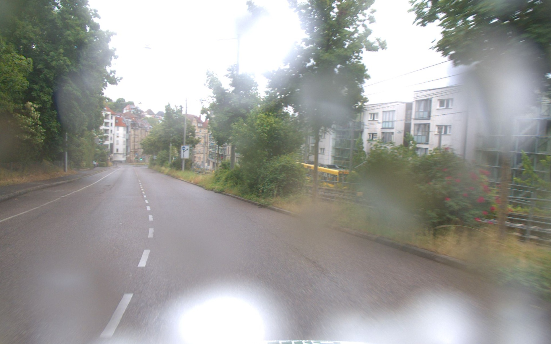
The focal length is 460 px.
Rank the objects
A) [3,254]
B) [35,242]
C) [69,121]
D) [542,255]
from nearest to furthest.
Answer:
[542,255], [3,254], [35,242], [69,121]

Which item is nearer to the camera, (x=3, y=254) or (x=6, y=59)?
(x=3, y=254)

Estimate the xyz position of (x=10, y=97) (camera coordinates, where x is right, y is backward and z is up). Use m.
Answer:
(-11.80, -20.25, 3.00)

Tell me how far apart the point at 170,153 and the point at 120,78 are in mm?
35855

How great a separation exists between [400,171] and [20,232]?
8933 millimetres

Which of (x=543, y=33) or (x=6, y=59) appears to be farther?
(x=6, y=59)

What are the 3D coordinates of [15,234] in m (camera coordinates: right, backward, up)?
(-6.05, -10.58, -1.42)

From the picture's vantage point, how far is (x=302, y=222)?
42.3ft

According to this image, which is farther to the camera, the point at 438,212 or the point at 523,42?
the point at 438,212

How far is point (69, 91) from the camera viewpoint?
31.6m

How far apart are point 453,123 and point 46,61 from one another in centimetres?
3952

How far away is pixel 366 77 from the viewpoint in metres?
14.2

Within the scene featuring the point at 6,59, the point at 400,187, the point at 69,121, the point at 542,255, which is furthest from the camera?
the point at 69,121

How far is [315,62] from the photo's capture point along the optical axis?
16.6m

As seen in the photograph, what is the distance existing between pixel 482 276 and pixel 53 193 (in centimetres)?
2249

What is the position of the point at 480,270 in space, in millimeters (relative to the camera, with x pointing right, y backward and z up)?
(2867, -6623, -1385)

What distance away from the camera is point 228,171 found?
103 ft

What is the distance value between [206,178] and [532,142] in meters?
30.0

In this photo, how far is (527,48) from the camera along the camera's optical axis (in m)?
6.58

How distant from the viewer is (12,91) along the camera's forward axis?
1877 cm

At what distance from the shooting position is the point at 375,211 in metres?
11.7

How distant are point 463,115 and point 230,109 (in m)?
32.7

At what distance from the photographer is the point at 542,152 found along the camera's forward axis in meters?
38.4
